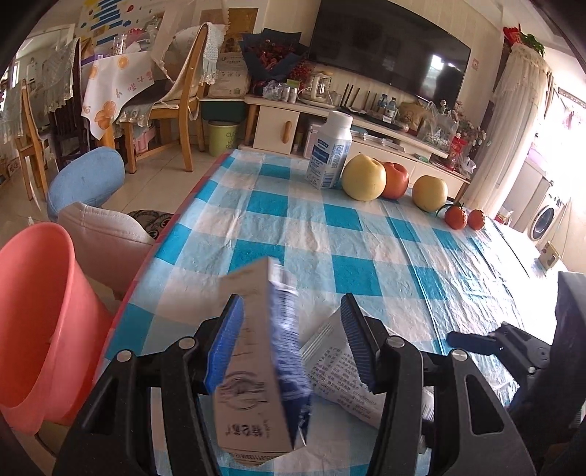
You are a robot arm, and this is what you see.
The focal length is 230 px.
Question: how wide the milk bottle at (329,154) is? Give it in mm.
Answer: 59 mm

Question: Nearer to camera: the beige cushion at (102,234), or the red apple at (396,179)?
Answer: the beige cushion

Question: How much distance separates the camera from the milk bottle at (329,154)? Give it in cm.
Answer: 33.8 cm

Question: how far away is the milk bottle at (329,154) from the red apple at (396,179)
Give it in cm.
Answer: 14.4 cm

